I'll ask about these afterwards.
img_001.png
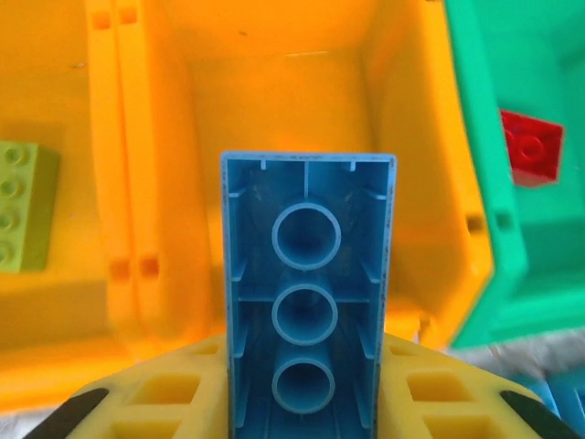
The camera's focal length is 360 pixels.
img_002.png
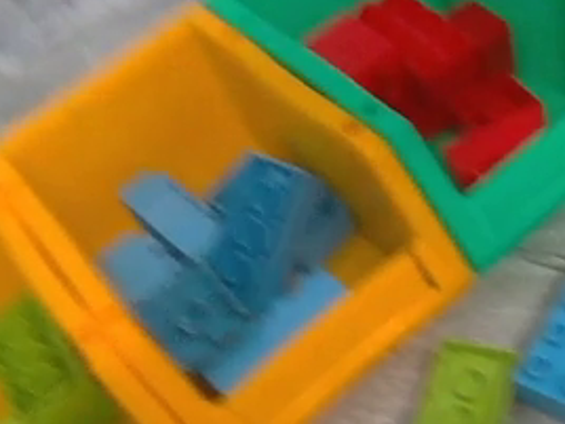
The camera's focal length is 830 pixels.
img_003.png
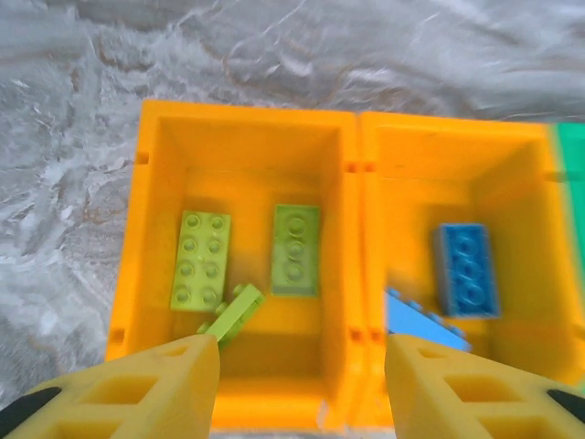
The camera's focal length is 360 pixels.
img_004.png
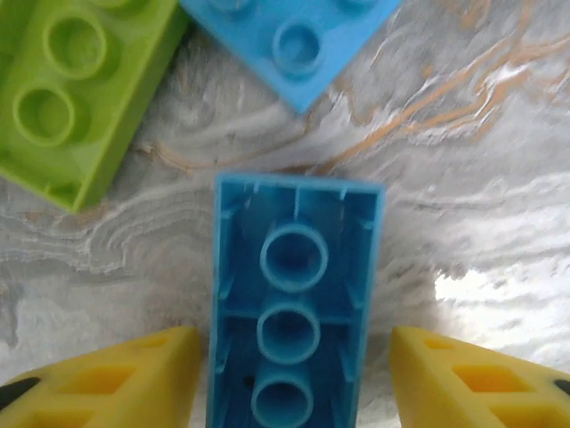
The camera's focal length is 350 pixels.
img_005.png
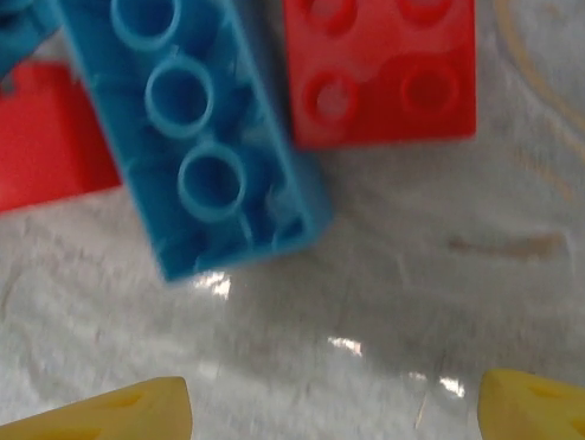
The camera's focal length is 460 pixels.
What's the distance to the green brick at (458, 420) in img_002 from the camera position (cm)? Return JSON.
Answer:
{"estimate_cm": 30.5}
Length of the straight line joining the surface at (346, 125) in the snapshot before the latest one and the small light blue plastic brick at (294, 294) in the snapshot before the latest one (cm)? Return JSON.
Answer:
{"estimate_cm": 4.2}
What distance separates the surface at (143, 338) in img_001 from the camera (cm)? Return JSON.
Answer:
{"estimate_cm": 12.2}
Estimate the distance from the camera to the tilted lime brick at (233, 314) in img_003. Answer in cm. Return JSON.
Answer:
{"estimate_cm": 21.7}
